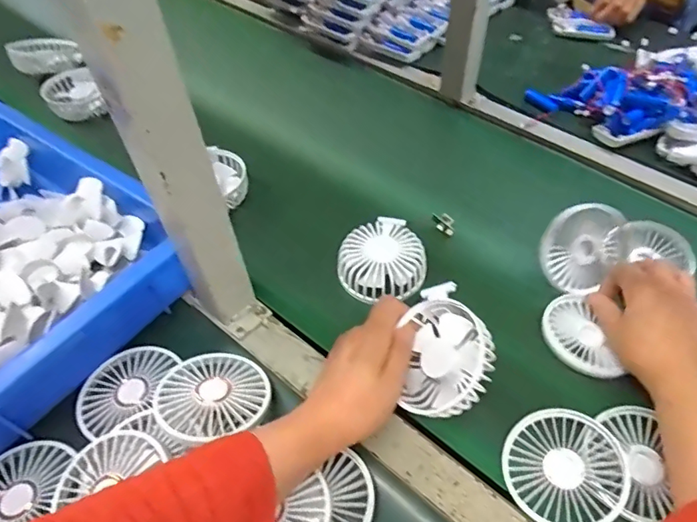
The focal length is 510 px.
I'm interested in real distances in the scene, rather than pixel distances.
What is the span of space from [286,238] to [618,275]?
1.157 feet

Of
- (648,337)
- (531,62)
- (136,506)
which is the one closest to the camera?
(136,506)

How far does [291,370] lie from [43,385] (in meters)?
0.193

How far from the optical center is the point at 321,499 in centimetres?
36.2

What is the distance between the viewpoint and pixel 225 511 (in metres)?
0.312

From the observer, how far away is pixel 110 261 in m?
0.470

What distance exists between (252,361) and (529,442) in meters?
0.244

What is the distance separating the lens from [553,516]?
0.358 m

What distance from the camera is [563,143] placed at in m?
0.635

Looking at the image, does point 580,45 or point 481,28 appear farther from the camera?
point 580,45

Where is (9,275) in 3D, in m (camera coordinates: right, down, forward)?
(-0.289, 0.013, 0.455)

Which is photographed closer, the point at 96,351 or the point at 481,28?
the point at 96,351

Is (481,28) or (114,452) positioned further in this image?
(481,28)

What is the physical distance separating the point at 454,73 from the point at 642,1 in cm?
40.4

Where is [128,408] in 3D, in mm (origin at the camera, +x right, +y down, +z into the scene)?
(-182, 123, 434)

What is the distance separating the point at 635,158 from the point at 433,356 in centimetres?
40.6

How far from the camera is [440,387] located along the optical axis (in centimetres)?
38.5

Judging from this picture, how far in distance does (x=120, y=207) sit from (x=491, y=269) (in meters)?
0.394

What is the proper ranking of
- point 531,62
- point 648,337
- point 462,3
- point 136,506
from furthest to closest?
point 531,62, point 462,3, point 648,337, point 136,506

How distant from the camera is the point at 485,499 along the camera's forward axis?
0.368m

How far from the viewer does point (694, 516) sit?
300 mm

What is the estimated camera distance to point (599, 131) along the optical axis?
628mm

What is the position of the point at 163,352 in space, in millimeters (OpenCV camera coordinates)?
(-166, 83, 467)
